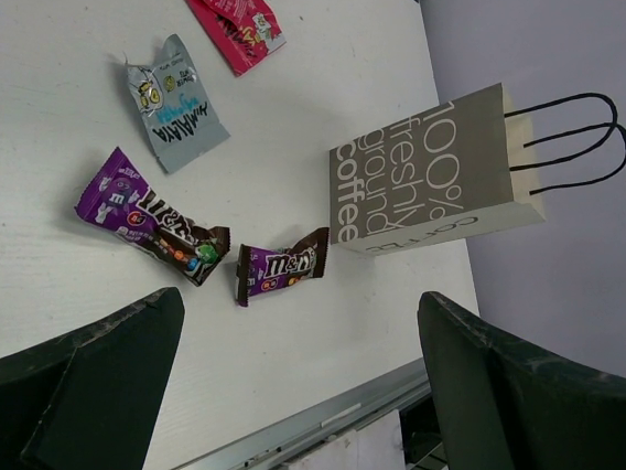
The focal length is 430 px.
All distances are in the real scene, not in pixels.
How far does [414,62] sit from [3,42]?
0.674 m

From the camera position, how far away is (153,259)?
36.3 cm

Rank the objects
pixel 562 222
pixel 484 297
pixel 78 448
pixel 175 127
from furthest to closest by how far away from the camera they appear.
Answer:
pixel 484 297 → pixel 562 222 → pixel 175 127 → pixel 78 448

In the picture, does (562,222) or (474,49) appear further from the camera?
(474,49)

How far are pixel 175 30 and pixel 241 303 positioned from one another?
273 millimetres

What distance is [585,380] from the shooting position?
0.071m

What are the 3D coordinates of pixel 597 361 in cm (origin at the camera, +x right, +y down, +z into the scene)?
(47.9, 21.2, 71.1)

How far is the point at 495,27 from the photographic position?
0.847 m

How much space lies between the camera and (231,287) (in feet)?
1.360

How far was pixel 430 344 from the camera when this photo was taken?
13.4cm

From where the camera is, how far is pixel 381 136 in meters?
0.499

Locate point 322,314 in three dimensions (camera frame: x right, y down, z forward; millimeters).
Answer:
(11, 93, 498)

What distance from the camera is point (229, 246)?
0.390 m

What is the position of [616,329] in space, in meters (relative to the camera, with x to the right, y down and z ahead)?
(0.512, 0.159, 0.716)

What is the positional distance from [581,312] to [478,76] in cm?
48.8

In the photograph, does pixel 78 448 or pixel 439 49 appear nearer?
pixel 78 448

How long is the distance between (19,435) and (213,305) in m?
0.332

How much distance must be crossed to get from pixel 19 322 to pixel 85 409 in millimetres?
247

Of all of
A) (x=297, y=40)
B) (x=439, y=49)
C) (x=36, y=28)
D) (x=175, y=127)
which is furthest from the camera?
(x=439, y=49)

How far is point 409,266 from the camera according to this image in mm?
661

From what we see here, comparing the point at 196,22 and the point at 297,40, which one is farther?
the point at 297,40

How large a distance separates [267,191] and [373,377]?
0.271 m

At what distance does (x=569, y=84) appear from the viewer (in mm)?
763
